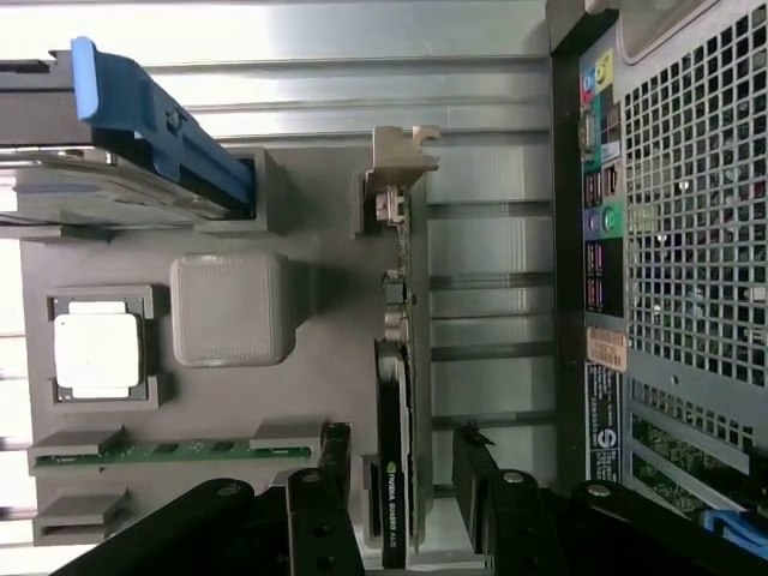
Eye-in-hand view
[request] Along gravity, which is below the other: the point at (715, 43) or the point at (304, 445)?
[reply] point at (304, 445)
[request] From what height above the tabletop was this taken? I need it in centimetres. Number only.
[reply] 26.3
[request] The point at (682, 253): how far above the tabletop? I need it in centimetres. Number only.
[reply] 9.4
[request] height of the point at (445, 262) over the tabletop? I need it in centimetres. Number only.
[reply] 0.0
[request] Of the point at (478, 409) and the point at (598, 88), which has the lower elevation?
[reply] point at (478, 409)
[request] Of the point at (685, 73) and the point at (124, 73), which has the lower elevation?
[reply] point at (685, 73)
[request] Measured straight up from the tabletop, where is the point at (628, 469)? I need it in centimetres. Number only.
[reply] 2.2
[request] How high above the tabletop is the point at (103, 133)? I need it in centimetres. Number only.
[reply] 15.8
